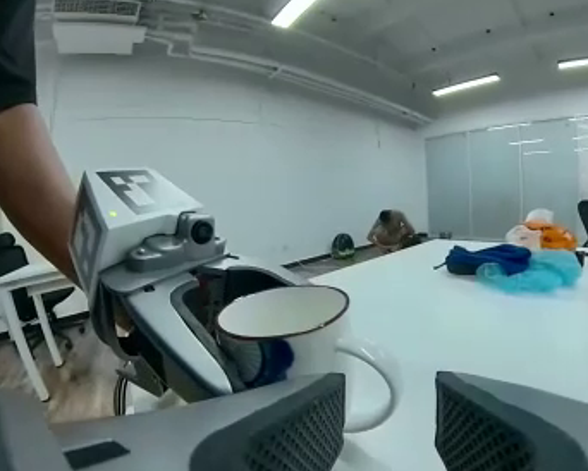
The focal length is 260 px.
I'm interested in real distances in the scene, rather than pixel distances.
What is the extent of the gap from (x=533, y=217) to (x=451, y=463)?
0.541 metres

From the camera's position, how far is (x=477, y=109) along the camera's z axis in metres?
4.175

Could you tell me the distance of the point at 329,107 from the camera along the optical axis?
172.07 inches

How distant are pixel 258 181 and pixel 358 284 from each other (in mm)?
3628

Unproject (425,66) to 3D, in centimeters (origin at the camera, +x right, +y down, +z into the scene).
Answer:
(230.7, -340.2, 411.4)

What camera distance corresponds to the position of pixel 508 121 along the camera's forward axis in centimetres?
361.4

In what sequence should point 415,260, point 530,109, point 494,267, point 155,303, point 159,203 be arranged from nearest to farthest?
point 155,303
point 159,203
point 494,267
point 415,260
point 530,109

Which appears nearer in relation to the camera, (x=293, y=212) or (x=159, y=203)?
(x=159, y=203)

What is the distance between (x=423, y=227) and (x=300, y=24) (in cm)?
478.9

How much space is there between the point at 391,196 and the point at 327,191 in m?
1.564

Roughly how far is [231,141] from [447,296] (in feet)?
12.587

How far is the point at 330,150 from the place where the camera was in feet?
14.553

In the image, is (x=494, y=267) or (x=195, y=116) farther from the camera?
(x=195, y=116)

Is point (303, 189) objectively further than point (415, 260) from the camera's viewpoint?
Yes

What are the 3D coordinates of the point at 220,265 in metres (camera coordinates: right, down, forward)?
(-0.056, 0.022, 0.205)

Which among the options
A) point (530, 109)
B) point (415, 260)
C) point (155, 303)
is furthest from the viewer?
point (530, 109)

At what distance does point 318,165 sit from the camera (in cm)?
435.8

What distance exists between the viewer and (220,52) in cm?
299.9

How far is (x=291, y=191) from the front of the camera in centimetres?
418.3

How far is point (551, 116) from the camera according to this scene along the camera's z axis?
286.9 cm

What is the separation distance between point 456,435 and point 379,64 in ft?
15.989

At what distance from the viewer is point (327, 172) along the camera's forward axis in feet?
14.582

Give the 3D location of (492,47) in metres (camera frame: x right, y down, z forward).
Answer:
(3.058, -3.375, 2.987)
